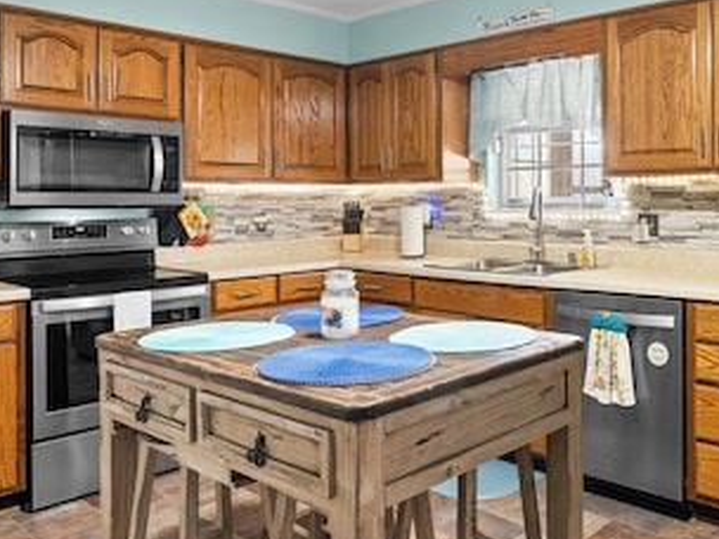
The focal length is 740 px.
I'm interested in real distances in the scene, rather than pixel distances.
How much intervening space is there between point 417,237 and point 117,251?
1.63m

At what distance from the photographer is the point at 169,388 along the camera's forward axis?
6.02 feet

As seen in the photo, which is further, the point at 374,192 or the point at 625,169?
the point at 374,192

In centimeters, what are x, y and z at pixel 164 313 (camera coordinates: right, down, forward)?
(-86, 19, 366)

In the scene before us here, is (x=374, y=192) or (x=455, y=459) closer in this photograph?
(x=455, y=459)

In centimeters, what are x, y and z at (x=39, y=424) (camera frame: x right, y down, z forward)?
(-127, 62, 341)

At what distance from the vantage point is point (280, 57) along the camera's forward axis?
452cm

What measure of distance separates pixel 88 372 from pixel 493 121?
2.39 meters

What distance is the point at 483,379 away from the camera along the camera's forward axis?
5.15 ft

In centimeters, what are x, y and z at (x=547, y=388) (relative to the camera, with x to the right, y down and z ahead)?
(46, 29, 175)

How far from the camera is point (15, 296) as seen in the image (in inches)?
131

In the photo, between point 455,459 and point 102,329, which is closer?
point 455,459

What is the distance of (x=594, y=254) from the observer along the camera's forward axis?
3.66m

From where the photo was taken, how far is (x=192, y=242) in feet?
14.6

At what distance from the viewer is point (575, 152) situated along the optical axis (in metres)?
3.93

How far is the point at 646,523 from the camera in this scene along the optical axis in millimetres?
2785

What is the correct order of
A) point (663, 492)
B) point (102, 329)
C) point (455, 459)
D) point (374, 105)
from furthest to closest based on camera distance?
point (374, 105), point (102, 329), point (663, 492), point (455, 459)

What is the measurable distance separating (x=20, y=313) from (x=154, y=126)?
114 cm

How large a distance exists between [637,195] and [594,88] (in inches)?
24.5

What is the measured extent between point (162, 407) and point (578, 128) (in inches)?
110

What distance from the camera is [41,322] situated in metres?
3.37

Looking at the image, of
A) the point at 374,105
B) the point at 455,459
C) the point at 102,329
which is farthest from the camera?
the point at 374,105

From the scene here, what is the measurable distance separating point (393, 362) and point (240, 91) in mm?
3087
